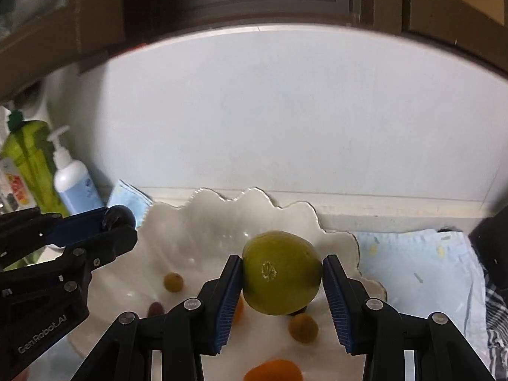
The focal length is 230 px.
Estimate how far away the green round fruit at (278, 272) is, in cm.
11.2
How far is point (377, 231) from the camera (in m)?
0.286
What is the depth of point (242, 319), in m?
0.203
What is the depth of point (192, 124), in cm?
22.8
